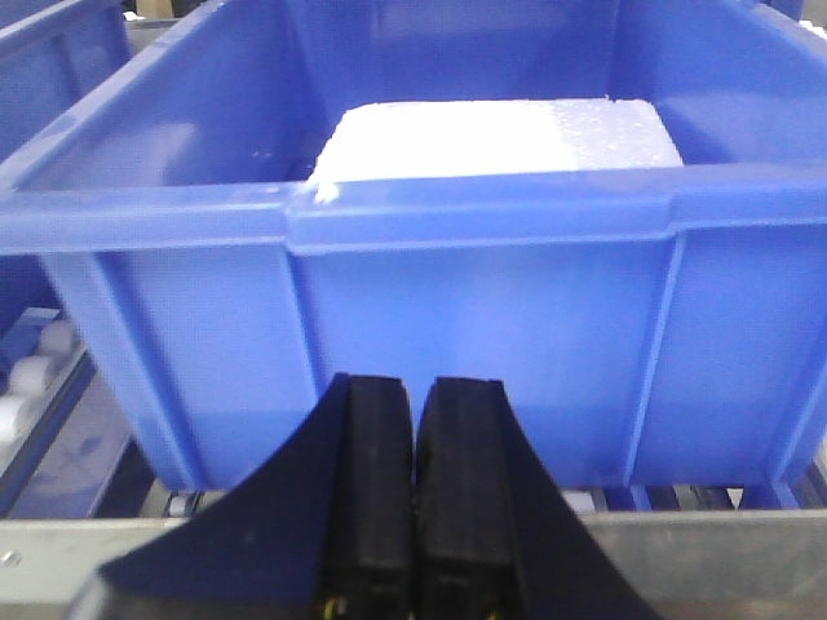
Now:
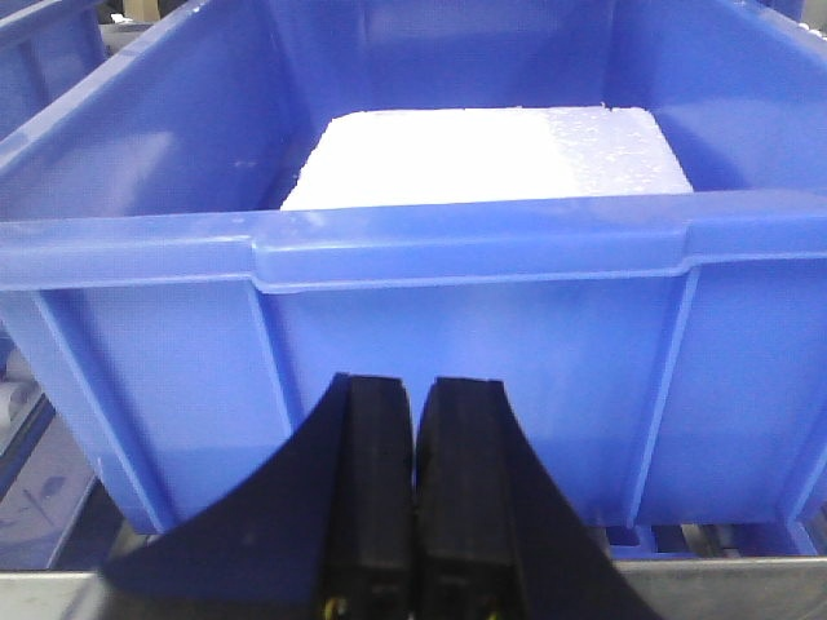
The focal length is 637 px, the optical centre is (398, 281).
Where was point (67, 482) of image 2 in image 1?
[105, 440]
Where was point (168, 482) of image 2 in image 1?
[199, 438]
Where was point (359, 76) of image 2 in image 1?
[372, 71]
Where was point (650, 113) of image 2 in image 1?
[652, 104]
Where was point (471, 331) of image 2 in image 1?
[479, 295]
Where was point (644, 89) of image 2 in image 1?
[646, 83]
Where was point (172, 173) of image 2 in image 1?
[199, 159]
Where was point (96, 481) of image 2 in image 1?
[132, 439]
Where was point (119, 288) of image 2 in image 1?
[163, 252]
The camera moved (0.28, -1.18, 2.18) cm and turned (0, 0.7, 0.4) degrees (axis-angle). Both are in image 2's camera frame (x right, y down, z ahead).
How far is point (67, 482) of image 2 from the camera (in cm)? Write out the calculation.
In image 1: (105, 440)
Lens distortion: small
With the camera's turn undone = (105, 440) rotated by (0, -0.7, -0.4) degrees = (97, 443)
Shift in y = 443 - 482 = -39 px
Pixels from centre = 443 - 281 = 162 px
Depth = (focal length * move down - pixels from centre * move ahead) / shift = (637 * (-1.18) - 162 * 2.18) / (-39) = (-751.66 - 353.16) / (-39) = -1104.82 / (-39) = 28.3 cm
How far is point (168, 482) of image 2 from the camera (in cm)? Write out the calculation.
In image 1: (199, 438)
Lens distortion: small
With the camera's turn undone = (199, 438) rotated by (0, -0.7, -0.4) degrees = (192, 440)
Shift in y = 440 - 482 = -42 px
Pixels from centre = 440 - 281 = 159 px
Depth = (focal length * move down - pixels from centre * move ahead) / shift = (637 * (-1.18) - 159 * 2.18) / (-42) = (-751.66 - 346.62) / (-42) = -1098.28 / (-42) = 26.1 cm
